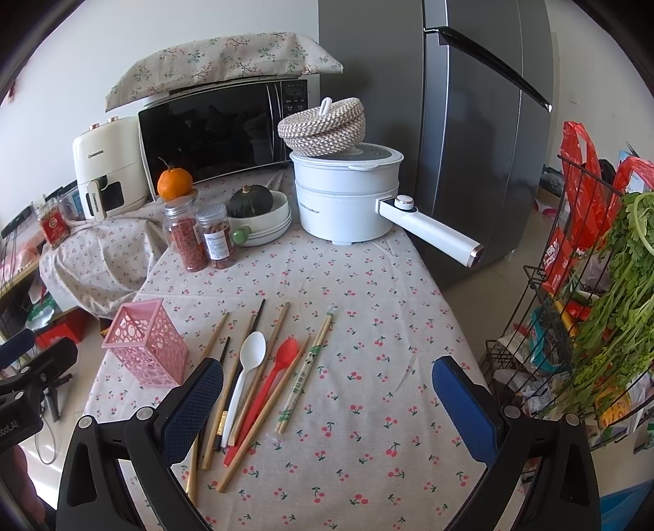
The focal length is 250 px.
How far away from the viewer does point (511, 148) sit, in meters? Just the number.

0.562

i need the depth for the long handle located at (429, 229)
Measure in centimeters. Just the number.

37.6

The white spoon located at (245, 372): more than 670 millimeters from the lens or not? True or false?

False.

